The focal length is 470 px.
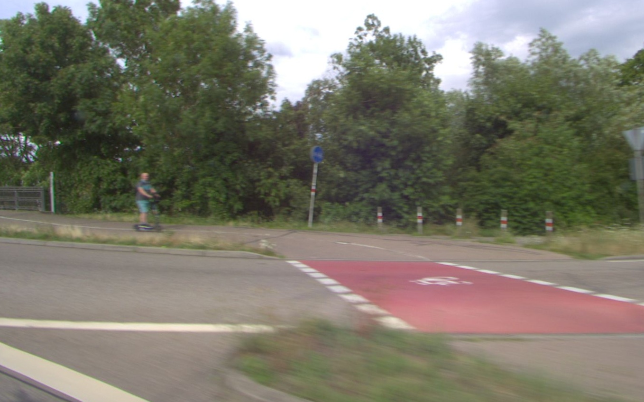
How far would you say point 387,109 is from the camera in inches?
651

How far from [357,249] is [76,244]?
7559mm

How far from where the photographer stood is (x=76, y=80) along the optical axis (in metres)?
17.9

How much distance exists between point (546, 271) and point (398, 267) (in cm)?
292

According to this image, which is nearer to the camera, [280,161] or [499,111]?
[280,161]

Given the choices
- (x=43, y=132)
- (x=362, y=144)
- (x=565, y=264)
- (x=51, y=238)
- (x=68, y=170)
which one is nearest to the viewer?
(x=565, y=264)

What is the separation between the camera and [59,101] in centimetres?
1865

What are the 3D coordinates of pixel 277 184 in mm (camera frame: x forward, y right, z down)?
(18209, -1672, -601)

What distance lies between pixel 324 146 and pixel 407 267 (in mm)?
11089

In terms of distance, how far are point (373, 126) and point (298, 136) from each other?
282 inches

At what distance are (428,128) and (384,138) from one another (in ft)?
6.54

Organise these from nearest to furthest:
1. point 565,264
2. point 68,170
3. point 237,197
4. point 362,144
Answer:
point 565,264, point 362,144, point 237,197, point 68,170

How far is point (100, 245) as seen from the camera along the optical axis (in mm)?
12966

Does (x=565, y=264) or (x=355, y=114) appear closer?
(x=565, y=264)

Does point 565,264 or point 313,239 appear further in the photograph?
point 313,239

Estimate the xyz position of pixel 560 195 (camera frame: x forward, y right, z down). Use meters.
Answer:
(16.32, 8.76, -0.20)

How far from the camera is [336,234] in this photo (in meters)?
14.9

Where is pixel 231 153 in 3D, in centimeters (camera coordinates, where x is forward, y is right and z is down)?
(1783, -333, -172)

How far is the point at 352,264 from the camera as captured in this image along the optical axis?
32.6 feet

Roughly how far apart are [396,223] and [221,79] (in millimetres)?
8273

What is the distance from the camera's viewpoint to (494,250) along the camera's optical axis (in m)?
11.8

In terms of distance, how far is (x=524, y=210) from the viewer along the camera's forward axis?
1671 cm

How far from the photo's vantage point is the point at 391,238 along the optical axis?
14099 mm
